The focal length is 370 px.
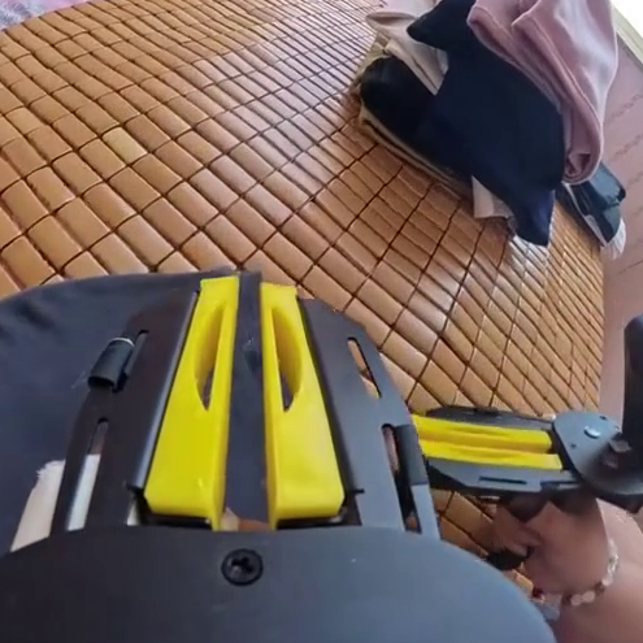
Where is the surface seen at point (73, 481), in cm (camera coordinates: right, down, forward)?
(-4.7, 3.4, 5.8)

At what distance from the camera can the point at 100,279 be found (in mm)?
175

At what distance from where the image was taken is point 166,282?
19.5 cm

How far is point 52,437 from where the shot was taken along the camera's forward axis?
0.14 meters

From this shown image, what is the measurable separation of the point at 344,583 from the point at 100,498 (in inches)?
1.79

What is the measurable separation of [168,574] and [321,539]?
0.03 meters

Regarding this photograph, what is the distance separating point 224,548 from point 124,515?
2.1 centimetres

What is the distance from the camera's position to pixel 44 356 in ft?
0.49

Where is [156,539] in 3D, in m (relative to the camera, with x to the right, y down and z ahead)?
(-0.025, 0.036, 0.049)

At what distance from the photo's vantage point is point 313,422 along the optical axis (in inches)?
3.11

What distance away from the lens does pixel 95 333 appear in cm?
16.9

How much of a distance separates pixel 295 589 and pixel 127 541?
2.7 centimetres

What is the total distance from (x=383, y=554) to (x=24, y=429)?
0.17m

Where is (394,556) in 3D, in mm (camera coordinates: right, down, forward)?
(13, 38, 54)

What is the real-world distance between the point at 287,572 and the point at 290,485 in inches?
0.75

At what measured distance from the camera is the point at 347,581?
0.05 m

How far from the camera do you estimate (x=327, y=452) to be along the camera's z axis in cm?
7.4

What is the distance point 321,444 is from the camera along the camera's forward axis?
75mm
